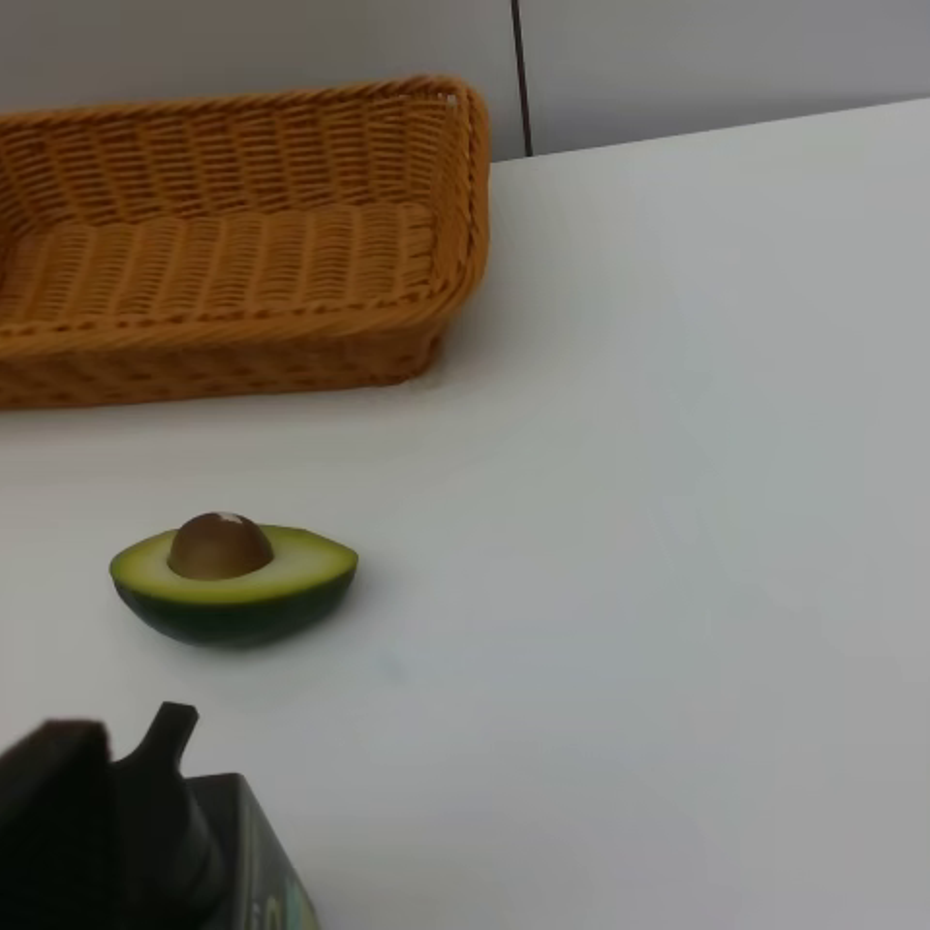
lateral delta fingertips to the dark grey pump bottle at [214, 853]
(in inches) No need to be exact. left by 3
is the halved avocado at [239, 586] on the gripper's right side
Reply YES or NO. NO
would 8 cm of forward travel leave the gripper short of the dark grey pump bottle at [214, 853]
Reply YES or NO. YES
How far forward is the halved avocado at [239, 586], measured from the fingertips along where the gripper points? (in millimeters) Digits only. 283
